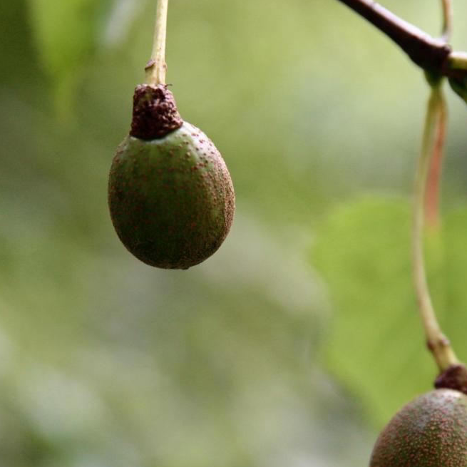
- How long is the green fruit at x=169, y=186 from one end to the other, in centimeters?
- About 3.5 cm.
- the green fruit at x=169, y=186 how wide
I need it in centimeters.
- About 2.3 cm.
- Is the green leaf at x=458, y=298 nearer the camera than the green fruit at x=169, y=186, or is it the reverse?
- The green fruit.
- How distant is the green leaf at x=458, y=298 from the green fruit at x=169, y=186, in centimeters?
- About 17.1 cm.
